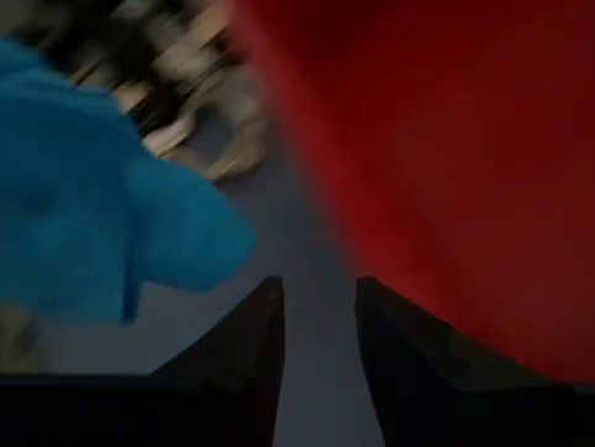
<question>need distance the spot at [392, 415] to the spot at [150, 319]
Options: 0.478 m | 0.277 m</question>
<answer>0.478 m</answer>
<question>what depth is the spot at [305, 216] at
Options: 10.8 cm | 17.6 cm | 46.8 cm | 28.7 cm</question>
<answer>46.8 cm</answer>
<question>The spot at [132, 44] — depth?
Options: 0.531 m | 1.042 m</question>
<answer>0.531 m</answer>
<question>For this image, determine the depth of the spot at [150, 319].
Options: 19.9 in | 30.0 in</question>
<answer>19.9 in</answer>
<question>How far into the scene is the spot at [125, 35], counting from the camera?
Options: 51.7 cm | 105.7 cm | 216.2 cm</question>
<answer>51.7 cm</answer>
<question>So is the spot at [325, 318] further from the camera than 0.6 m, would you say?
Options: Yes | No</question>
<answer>No</answer>
